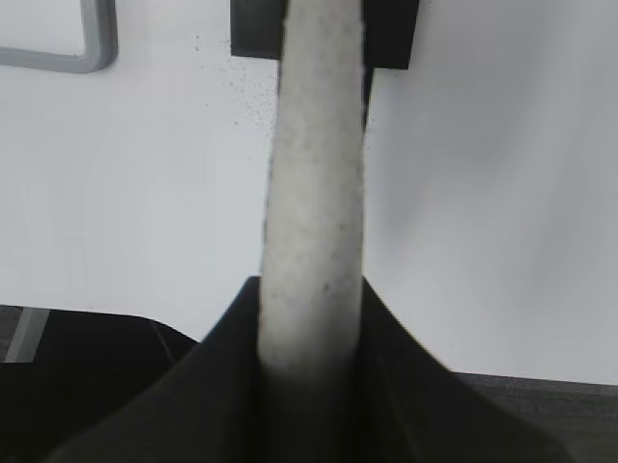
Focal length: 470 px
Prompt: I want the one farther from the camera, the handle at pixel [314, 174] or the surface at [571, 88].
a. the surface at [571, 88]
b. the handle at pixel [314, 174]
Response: a.

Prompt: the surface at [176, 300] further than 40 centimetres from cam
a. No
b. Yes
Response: a.

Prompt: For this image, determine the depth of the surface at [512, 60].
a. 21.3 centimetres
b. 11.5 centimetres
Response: a.

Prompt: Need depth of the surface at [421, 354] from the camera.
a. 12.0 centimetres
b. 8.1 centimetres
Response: b.

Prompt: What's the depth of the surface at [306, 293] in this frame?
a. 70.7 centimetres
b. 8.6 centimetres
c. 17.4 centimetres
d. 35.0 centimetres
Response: b.

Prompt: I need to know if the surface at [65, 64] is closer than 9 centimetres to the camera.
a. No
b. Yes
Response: a.

